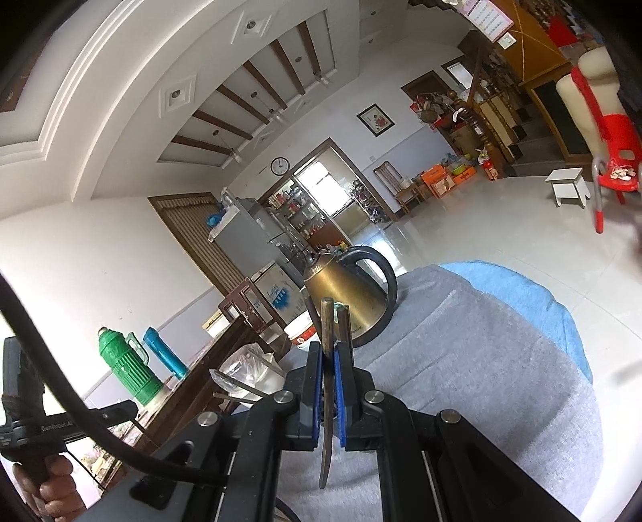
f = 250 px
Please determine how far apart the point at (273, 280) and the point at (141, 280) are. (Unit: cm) Best guess: 133.0 cm.
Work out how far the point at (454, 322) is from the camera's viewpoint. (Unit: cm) It's about 38.5 cm away.
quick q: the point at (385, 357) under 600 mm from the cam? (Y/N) Y.
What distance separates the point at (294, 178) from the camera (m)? Roughly 4.377 m from the viewpoint.
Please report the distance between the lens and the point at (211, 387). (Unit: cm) Roughly 73.7 cm from the viewpoint.
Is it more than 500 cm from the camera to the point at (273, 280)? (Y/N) N.
